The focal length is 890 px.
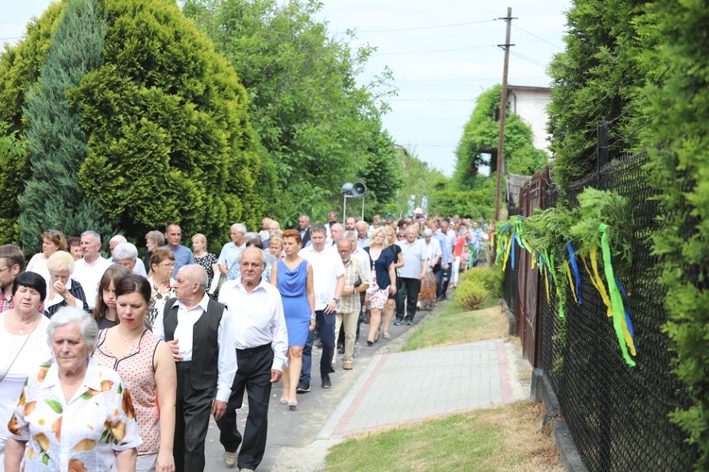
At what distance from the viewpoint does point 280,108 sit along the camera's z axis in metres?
23.4

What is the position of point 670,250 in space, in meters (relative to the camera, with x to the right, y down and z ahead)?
(1.01, 0.05, 2.84)

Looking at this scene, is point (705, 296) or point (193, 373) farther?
point (193, 373)

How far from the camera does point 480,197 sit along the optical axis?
58.9m

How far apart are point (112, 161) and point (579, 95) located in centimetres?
858

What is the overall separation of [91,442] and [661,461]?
105 inches

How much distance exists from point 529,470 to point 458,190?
56521 millimetres

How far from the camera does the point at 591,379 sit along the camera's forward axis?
5898 mm

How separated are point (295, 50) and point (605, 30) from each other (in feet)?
60.6

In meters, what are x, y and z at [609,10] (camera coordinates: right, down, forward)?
(2.00, -1.77, 6.95)

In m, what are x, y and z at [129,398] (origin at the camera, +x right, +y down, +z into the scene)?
(-1.18, 0.85, 4.62)

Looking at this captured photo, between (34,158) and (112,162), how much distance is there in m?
1.31

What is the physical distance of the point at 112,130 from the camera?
45.4ft

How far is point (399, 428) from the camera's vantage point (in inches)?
358

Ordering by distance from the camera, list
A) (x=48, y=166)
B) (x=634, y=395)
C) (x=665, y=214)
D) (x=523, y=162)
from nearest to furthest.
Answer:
(x=665, y=214) < (x=634, y=395) < (x=48, y=166) < (x=523, y=162)

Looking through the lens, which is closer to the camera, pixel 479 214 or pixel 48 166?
pixel 48 166

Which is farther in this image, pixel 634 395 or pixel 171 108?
pixel 171 108

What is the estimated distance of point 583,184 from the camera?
6430mm

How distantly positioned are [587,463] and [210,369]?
2688 mm

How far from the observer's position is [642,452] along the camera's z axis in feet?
13.6

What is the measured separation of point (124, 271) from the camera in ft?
21.3

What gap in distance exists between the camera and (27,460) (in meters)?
4.41

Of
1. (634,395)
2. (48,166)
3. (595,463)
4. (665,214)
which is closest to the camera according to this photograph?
(665,214)
